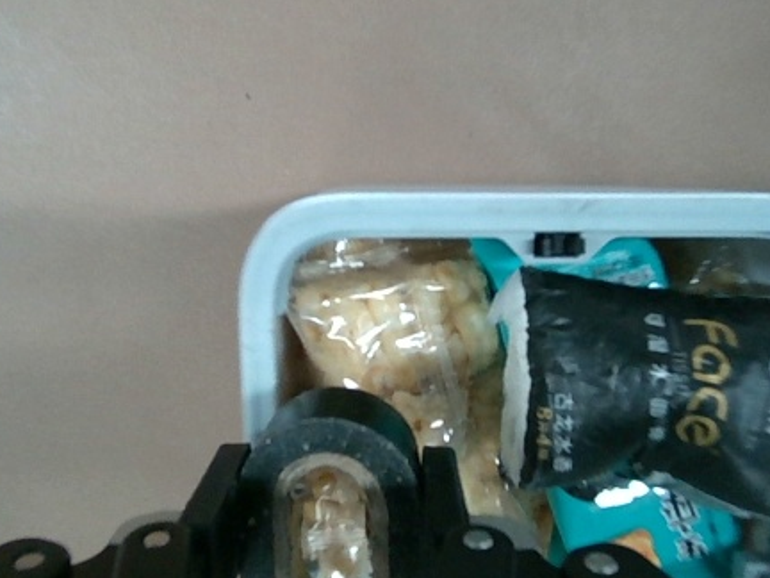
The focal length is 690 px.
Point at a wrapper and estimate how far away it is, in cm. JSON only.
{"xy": [676, 389], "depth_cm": 16.2}
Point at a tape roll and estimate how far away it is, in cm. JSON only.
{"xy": [330, 434], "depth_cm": 14.2}
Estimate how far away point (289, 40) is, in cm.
26.2
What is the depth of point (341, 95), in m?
0.265
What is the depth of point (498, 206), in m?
0.161
